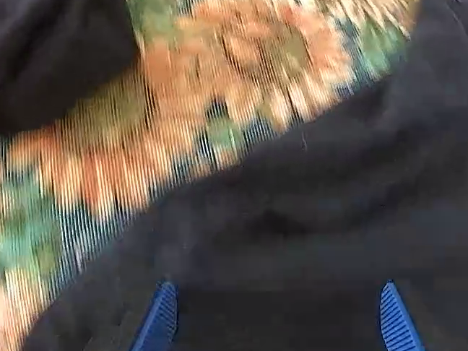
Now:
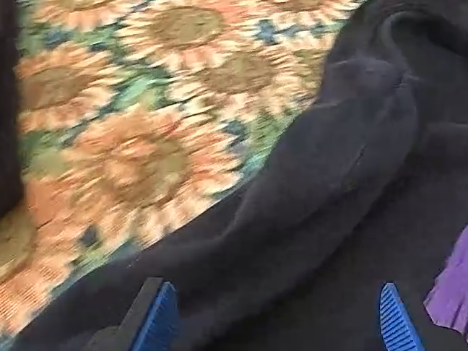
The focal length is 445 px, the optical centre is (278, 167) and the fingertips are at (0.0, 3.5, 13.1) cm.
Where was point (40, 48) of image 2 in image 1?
out of view
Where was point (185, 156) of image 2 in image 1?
[304, 43]
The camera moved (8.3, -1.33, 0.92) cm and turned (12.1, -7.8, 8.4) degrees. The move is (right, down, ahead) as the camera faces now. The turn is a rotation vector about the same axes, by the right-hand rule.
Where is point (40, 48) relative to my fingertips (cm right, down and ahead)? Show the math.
In image 1: out of view, so can't triangulate
Depth ~ 25.4 cm
Right of the camera ~ -15.6 cm
Down from the camera ~ -7.9 cm
From the fingertips = (right, down, depth) - fingertips = (-15.6, -7.9, 25.4) - (0.0, 3.5, 13.1) = (-15.6, -11.4, 12.3) cm
Is that point where the fingertips would close? no
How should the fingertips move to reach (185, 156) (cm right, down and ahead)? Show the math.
In image 1: (304, 43)
Lens distortion: small
Without the rotation = (304, 43) rotated by (-12.1, 7.8, -8.4) degrees = (352, 132)
Disparity in x = 352 - 185 = 167 px
Pixels from centre = 352 - 278 = 74 px
Depth = (focal length * move right - pixels from centre * move ahead) / disparity = (445 * 8.3 - 74 * 0.92) / 167 = (3693.5 - 68.08) / 167 = 3625.42 / 167 = 21.7 cm
Right of the camera = (x - centre x) * depth / focal length = (185 - 278) * 21.7 / 445 = -4.5 cm
Down from the camera = (y - centre y) * depth / focal length = (156 - 167) * 21.7 / 445 = -0.5 cm
From the fingertips = (right, down, depth) - fingertips = (-4.5, -0.5, 21.7) - (0.0, 3.5, 13.1) = (-4.5, -4.0, 8.6) cm
Is that point where the fingertips would close? no
